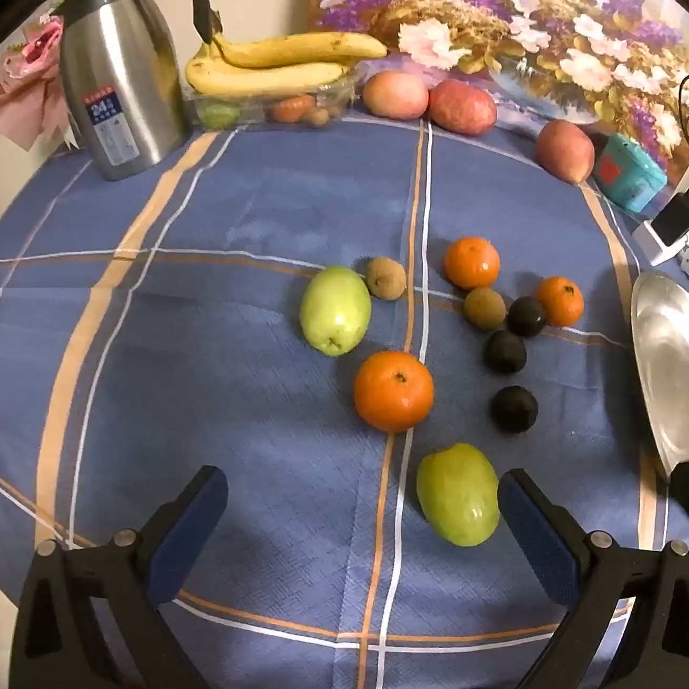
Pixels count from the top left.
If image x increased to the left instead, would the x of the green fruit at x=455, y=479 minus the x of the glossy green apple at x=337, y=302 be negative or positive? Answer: negative
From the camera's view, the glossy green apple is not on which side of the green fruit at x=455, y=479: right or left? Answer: right
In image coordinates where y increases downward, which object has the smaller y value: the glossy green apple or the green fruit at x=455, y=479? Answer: the glossy green apple
